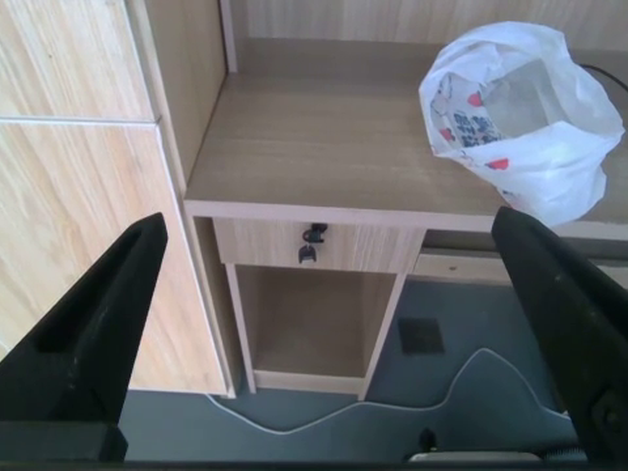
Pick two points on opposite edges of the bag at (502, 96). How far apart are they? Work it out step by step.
Actual size ≈ 25.7 cm
Endpoints: (439, 53), (600, 163)
Apparent size = √((600 - 439)² + (163 - 53)²) = 195 px
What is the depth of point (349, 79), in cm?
69.7
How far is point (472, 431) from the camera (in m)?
0.957
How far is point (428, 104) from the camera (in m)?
0.584
